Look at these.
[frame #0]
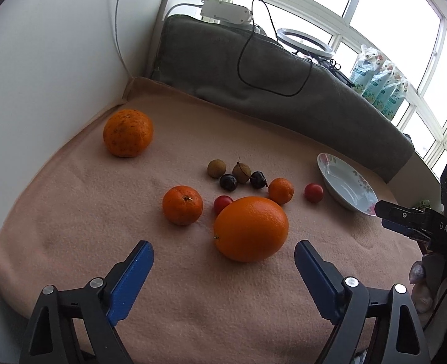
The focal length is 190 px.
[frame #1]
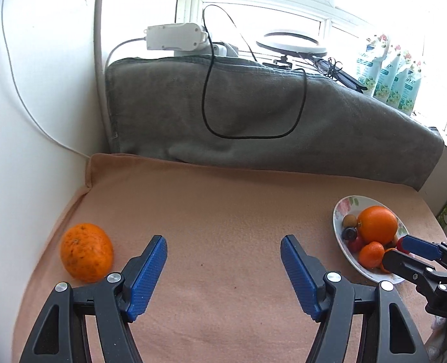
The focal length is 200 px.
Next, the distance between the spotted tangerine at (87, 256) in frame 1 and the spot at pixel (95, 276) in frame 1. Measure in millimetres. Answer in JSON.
{"estimate_mm": 25}
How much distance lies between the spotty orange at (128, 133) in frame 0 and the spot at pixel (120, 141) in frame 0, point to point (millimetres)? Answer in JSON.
{"estimate_mm": 14}
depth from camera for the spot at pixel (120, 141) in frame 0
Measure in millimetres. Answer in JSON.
{"estimate_mm": 214}
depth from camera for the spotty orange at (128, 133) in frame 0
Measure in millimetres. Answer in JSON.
{"estimate_mm": 214}
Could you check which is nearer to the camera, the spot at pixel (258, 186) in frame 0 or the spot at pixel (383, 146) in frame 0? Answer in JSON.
{"estimate": "spot at pixel (258, 186) in frame 0"}
